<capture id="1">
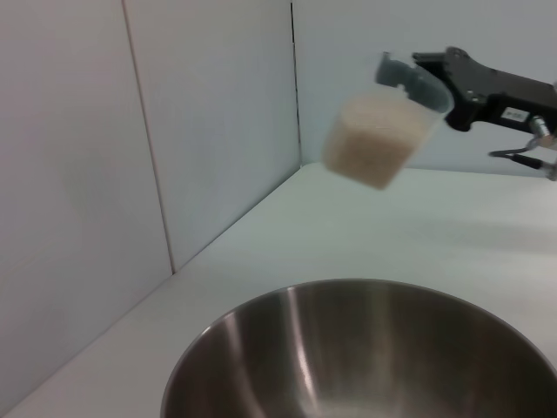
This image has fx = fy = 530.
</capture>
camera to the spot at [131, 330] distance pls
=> 51.3 centimetres
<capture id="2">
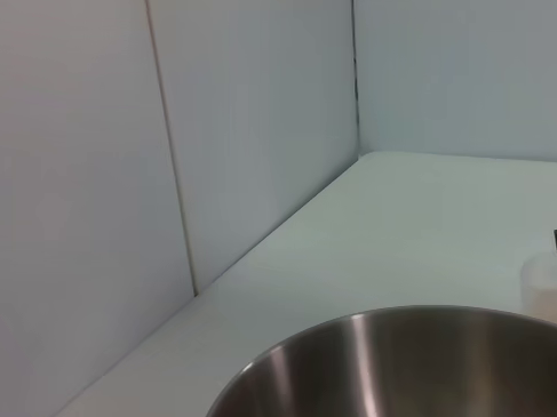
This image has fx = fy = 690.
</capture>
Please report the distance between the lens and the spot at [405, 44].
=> 83.9 centimetres
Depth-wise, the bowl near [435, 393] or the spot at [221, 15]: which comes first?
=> the bowl near [435, 393]
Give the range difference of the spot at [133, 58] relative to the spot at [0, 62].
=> 9.7 centimetres
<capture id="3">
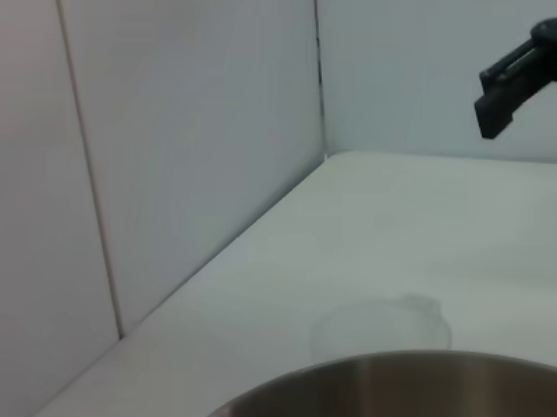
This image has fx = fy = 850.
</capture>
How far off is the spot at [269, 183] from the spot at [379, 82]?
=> 16.9 centimetres
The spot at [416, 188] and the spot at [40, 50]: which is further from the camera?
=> the spot at [416, 188]
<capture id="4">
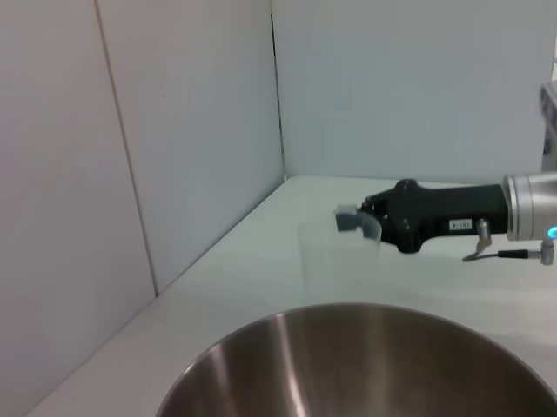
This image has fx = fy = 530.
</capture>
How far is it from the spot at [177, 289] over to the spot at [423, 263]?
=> 27.8 centimetres
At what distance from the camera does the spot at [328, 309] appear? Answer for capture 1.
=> 38.8 centimetres
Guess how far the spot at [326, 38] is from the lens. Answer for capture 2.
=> 78.6 centimetres
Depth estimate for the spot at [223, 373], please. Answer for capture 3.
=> 53.7 centimetres
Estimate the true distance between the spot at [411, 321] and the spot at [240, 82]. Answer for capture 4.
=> 46.4 centimetres
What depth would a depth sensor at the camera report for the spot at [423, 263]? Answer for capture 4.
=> 59.8 centimetres
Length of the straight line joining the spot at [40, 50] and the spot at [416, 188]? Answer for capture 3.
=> 40.9 centimetres
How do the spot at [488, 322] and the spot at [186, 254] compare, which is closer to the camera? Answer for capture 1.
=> the spot at [488, 322]
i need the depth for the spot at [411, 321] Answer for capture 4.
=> 36.0 centimetres
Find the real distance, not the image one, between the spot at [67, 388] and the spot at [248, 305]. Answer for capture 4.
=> 18.4 centimetres
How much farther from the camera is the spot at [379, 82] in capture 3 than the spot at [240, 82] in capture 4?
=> 13.1 centimetres
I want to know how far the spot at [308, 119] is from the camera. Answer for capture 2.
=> 76.6 centimetres
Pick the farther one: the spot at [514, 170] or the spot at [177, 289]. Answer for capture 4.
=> the spot at [514, 170]
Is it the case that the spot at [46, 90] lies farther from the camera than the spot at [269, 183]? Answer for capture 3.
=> no
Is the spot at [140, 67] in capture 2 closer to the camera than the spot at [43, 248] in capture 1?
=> no
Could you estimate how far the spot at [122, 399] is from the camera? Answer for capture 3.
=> 52.0 centimetres
